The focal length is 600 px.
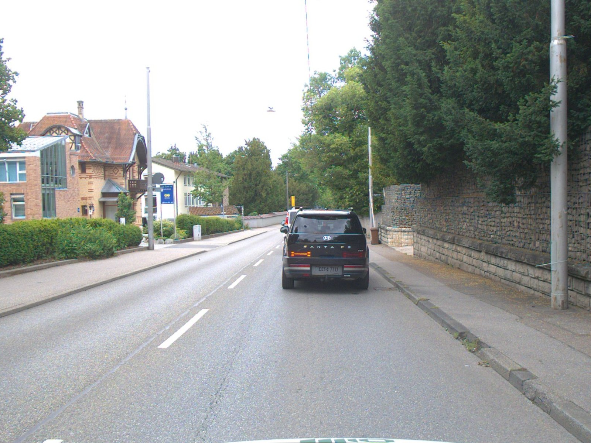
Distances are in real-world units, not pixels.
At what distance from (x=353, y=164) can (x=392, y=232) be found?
1543cm

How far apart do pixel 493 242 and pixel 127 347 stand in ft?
29.0

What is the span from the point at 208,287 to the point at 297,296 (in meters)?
2.53

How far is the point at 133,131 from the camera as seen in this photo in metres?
58.6

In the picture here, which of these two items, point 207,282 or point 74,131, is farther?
point 74,131

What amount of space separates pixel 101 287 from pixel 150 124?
57.5ft

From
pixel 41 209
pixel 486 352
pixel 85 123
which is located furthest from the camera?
pixel 85 123

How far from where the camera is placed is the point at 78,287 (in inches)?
563

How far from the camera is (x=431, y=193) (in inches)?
831

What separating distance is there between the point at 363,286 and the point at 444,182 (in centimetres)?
760

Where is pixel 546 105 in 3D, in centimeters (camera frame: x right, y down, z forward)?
(364, -161, 851)

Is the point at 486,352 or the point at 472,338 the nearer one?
the point at 486,352

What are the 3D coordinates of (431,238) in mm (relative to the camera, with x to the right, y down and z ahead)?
(4503, 526, 19605)

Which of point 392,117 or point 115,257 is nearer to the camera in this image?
point 392,117

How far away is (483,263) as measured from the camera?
13769 mm

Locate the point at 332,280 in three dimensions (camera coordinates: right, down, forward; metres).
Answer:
(0.78, 1.19, 12.61)

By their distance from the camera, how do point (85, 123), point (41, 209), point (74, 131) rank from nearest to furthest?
1. point (41, 209)
2. point (74, 131)
3. point (85, 123)

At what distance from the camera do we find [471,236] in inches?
601

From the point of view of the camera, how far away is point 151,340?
24.6ft

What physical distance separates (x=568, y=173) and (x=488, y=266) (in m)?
5.04

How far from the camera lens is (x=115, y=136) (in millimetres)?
58378

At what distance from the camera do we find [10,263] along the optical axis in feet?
59.8

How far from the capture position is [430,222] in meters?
20.5
